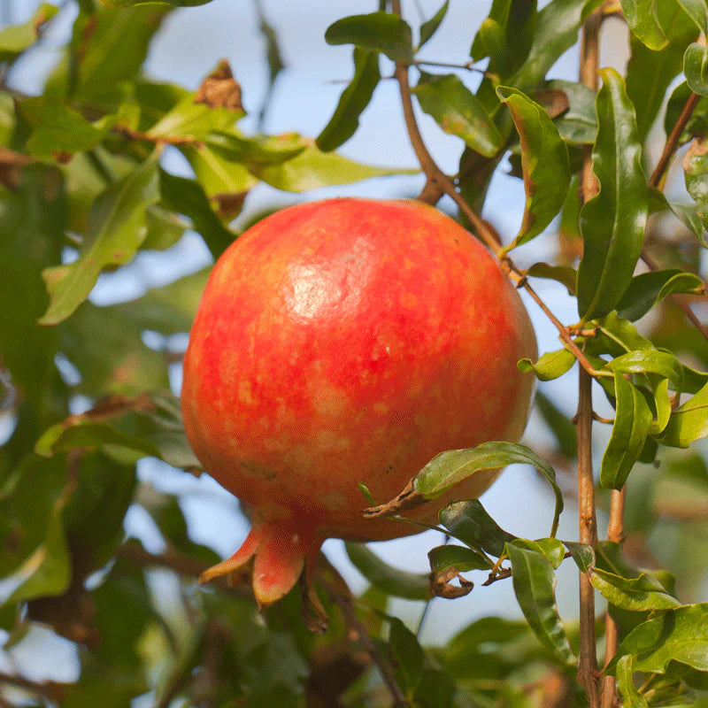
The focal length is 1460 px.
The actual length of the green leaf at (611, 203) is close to 2 in.
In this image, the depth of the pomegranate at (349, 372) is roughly 13 in.
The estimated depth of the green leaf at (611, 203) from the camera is 14 in.
